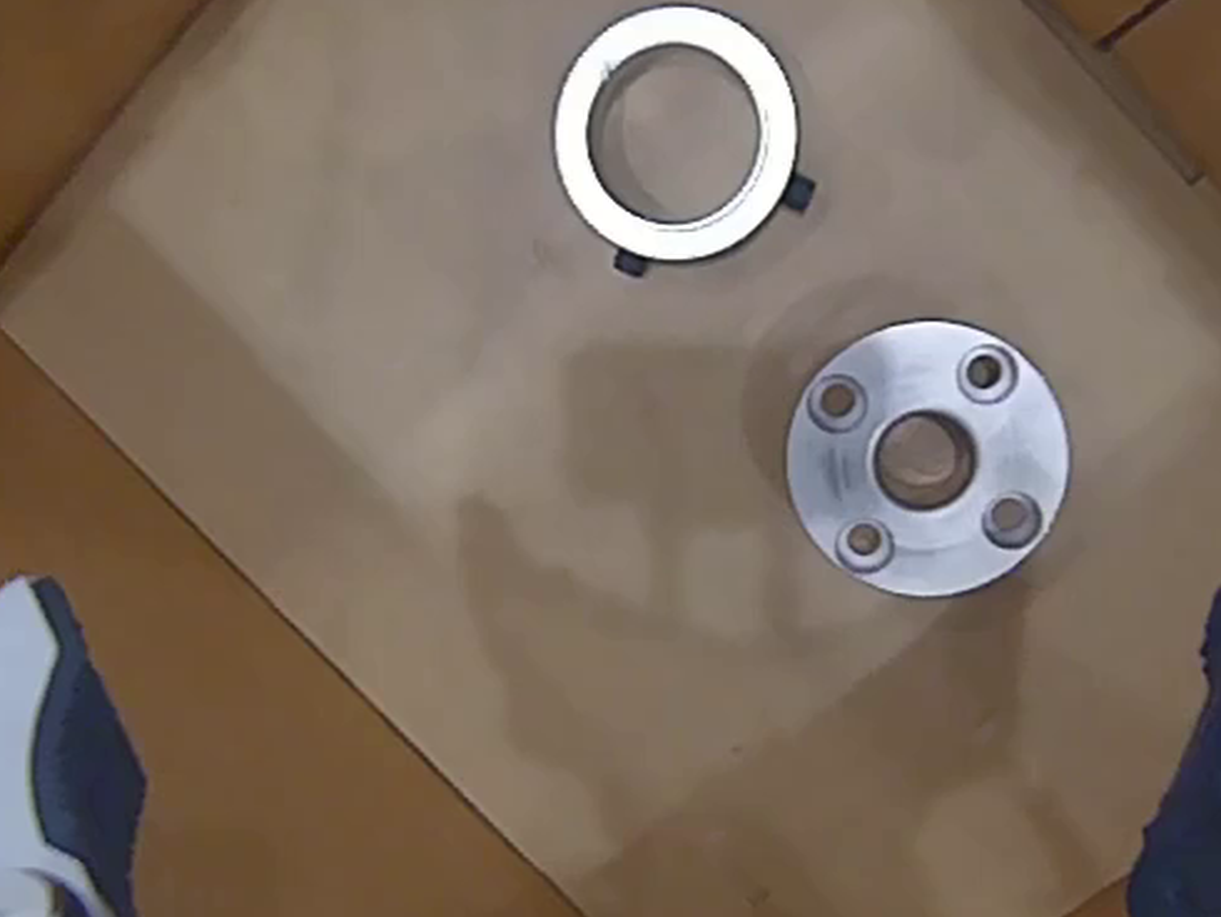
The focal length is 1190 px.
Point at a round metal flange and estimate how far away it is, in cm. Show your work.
Position in the image: (925, 444)
Edges: (788, 458), (1067, 458)
Span in pixels = 1067 − 788 = 279 px
Actual span ≈ 5.6 cm
Depth = focal length × actual span ÷ span in pixels = 1190 × 5.6 ÷ 279 = 23.9 cm
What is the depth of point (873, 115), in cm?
24.6
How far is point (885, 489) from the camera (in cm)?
24.4
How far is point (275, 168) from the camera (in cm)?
26.5
